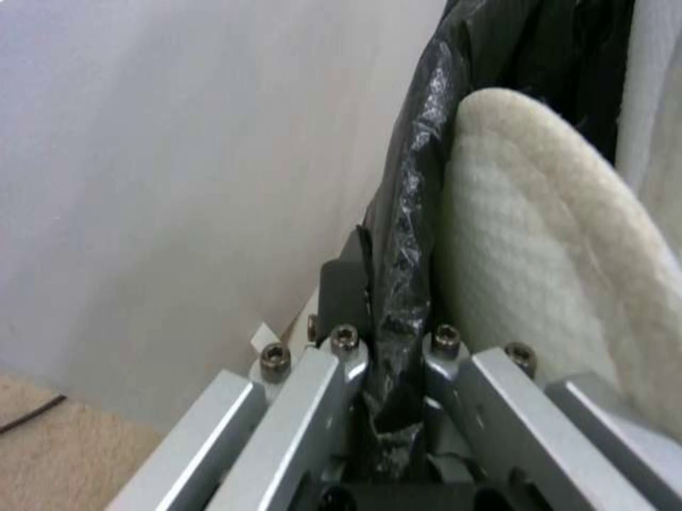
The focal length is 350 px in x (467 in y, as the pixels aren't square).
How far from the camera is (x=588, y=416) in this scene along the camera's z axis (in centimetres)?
7.4

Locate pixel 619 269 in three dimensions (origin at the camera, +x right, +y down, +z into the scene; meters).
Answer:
(0.064, 0.003, 0.078)

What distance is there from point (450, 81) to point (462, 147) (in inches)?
0.71

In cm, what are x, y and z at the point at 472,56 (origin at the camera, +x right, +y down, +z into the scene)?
(4.9, -5.4, 12.8)

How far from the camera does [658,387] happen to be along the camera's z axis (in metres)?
0.072

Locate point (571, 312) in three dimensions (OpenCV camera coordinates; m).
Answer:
(0.060, 0.011, 0.090)

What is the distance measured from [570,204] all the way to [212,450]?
0.095 metres

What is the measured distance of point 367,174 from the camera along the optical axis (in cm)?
45.5

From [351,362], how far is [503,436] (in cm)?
3.9

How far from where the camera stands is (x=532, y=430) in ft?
0.224

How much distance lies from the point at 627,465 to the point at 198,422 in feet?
0.281

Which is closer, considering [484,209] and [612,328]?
[612,328]

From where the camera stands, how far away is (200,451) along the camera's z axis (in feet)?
0.222

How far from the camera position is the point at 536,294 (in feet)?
0.326

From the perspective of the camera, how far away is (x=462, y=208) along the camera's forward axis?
12.1 cm

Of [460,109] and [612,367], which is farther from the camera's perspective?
[460,109]

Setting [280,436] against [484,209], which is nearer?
[280,436]

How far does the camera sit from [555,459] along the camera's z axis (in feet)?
0.208

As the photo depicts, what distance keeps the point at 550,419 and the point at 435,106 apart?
0.079 meters

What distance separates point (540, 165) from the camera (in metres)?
0.095
